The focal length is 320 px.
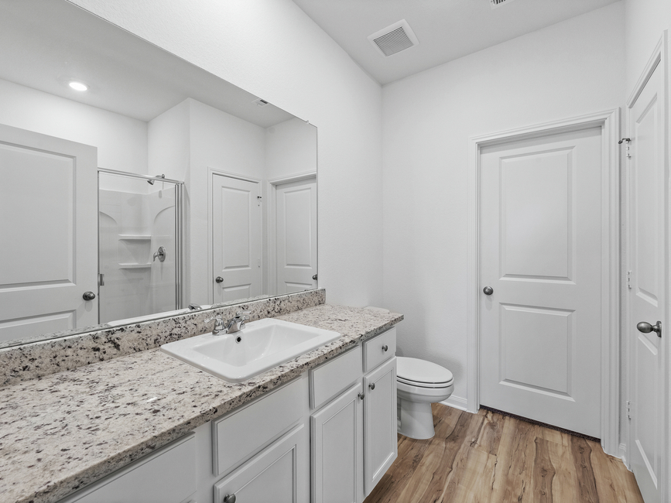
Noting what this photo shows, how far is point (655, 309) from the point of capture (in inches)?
50.5

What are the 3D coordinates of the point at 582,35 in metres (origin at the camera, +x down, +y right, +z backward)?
(-1.31, 1.50, -1.90)

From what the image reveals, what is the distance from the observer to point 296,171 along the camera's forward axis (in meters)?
1.86

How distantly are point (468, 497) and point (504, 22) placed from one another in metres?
2.73

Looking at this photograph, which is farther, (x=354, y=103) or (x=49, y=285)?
(x=354, y=103)

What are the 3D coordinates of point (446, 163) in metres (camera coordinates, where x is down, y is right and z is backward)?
(-0.67, 0.84, -2.40)

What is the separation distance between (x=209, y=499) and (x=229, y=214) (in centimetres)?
110

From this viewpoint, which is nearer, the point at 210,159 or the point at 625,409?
the point at 210,159

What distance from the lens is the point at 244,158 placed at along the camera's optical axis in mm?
1592

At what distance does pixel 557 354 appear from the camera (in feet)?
6.77

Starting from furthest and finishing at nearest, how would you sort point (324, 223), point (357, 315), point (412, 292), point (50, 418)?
point (412, 292), point (324, 223), point (357, 315), point (50, 418)

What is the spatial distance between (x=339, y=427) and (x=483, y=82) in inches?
94.4

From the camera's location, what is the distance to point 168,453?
0.68m

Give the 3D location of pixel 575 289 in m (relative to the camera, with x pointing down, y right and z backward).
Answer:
(0.24, 1.52, -1.99)

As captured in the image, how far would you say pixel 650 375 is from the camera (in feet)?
4.45

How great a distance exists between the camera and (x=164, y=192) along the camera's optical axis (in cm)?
126

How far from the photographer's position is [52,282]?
0.99 metres

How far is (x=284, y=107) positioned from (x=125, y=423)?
5.36 feet

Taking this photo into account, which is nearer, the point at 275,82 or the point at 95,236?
the point at 95,236

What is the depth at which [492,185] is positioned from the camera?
226 centimetres

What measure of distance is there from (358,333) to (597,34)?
2.25 metres

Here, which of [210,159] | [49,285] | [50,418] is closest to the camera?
[50,418]

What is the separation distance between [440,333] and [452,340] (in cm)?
9
